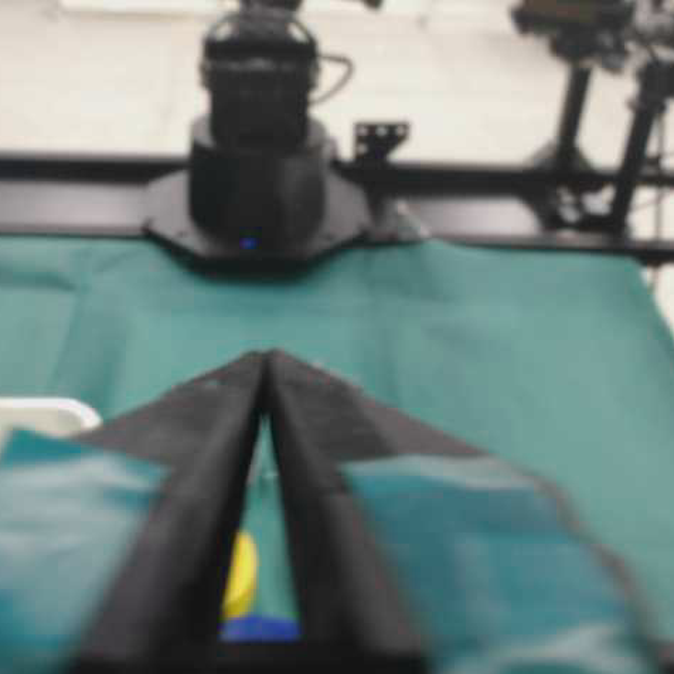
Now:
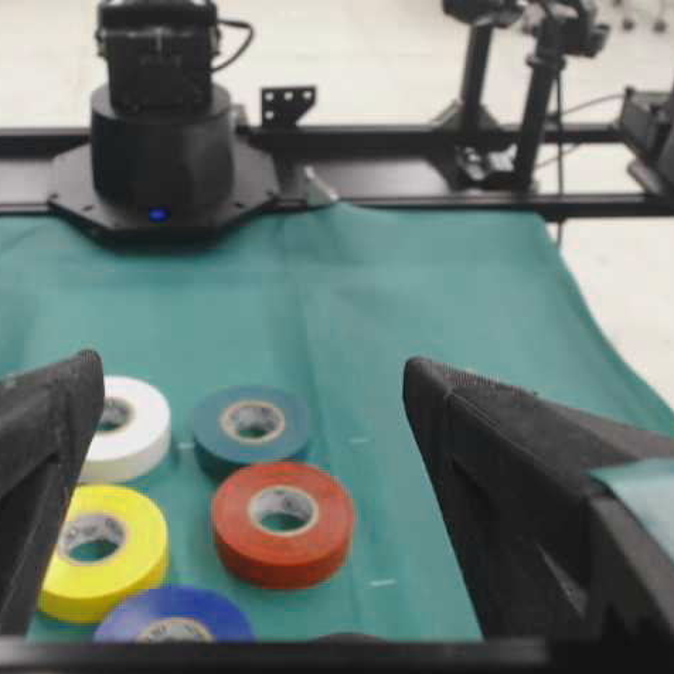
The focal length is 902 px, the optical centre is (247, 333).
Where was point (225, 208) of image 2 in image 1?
[316, 240]
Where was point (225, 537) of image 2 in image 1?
hidden
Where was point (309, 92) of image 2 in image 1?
[402, 128]
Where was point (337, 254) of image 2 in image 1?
[427, 290]
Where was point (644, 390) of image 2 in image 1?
out of view
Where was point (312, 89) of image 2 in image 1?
[405, 126]
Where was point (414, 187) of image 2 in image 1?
[506, 226]
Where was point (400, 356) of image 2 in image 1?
[488, 397]
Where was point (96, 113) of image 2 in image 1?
[196, 142]
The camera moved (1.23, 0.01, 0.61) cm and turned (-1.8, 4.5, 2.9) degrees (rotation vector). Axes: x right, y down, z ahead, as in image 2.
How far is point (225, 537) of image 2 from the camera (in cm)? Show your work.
In image 1: hidden, so can't triangulate
Depth by eye ≈ 45.7 cm
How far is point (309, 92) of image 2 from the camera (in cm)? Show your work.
In image 1: (402, 128)
Lens distortion: small
With the camera's turn undone = (402, 128) rotated by (1.8, -4.5, -2.9) degrees = (320, 94)
Parallax in x = 320 - 309 = 11 px
Pixels from centre = 320 - 247 = 73 px
Depth = (focal length · move right - pixels from centre · move ahead) / parallax = (902 · 1.23 - 73 · 0.61) / 11 = (1109.46 - 44.53) / 11 = 1064.93 / 11 = 96.8 cm
